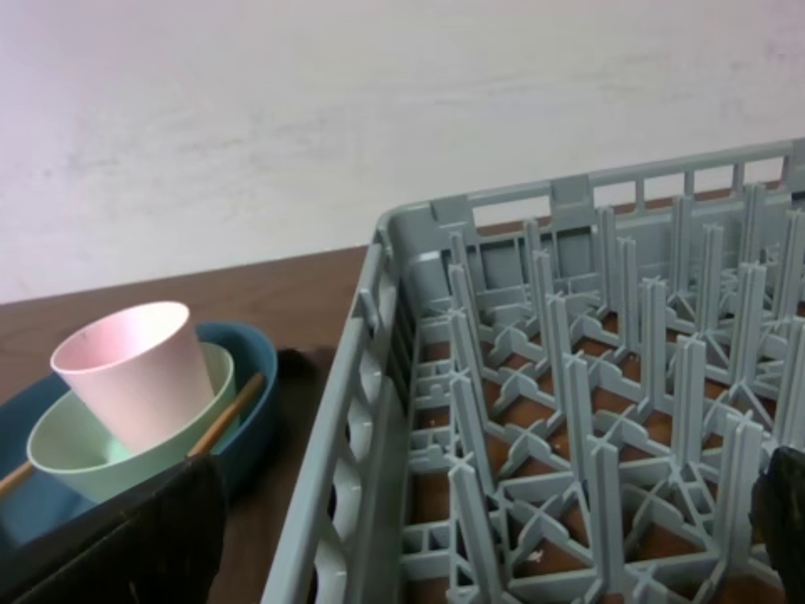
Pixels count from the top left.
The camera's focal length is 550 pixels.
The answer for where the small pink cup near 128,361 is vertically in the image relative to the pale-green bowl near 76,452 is up.
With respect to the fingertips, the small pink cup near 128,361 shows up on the left side of the frame.
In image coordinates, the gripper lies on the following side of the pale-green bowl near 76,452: right.
